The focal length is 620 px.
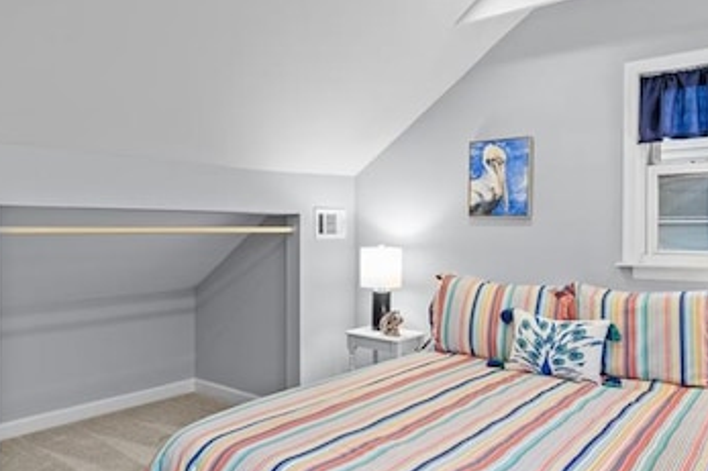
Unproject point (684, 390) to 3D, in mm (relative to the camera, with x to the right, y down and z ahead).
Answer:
(1333, 624, 2497)

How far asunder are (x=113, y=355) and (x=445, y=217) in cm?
236

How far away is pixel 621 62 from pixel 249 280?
2.69 meters

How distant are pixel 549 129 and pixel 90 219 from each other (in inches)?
98.3

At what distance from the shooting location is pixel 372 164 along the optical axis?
4.15 m

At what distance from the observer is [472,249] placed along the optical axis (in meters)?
3.71

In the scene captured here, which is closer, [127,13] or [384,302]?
[127,13]

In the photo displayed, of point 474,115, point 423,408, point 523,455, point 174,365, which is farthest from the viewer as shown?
point 174,365

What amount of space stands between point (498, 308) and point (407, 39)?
145 centimetres

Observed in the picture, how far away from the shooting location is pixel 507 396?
2.39 metres

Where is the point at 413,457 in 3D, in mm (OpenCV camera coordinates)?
(169, 632, 1771)

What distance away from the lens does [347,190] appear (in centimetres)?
421

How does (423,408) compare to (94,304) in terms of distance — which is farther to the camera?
(94,304)

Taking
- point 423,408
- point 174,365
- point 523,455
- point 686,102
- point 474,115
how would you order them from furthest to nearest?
point 174,365, point 474,115, point 686,102, point 423,408, point 523,455

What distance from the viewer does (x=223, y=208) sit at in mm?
3419

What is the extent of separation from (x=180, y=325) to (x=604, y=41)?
3366mm

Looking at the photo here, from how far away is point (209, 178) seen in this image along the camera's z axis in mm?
3319

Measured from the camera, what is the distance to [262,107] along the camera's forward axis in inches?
122

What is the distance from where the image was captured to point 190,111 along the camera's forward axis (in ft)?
9.41

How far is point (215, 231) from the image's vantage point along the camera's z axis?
3.33 metres

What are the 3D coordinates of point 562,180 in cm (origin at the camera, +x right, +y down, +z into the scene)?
(113, -30, 337)

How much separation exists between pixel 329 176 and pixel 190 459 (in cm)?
244
